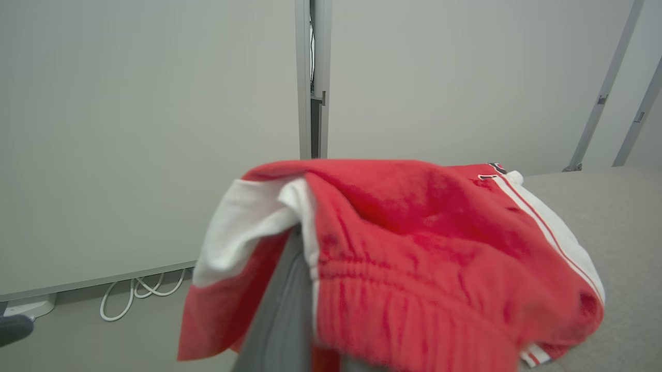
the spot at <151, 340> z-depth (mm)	554
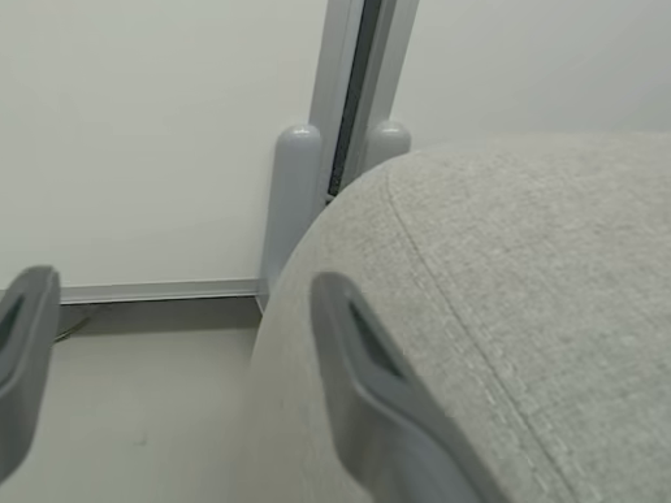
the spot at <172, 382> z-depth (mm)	593
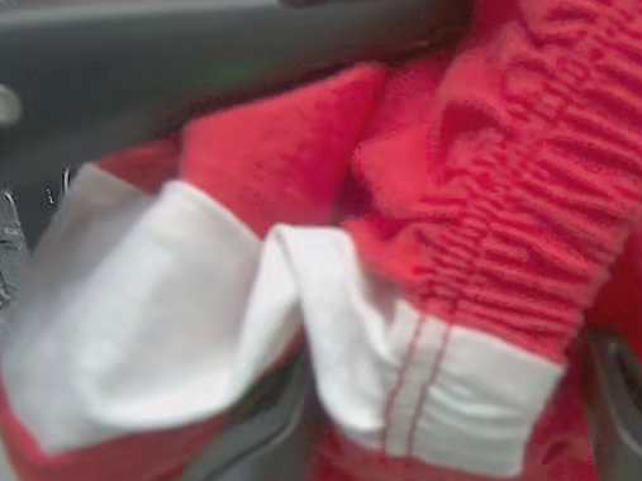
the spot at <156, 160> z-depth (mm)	95
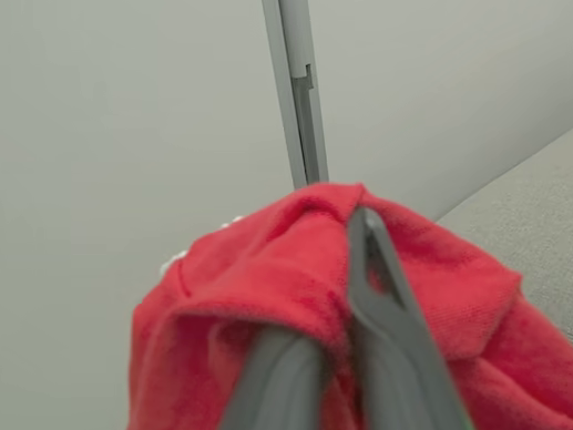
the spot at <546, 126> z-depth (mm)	1257
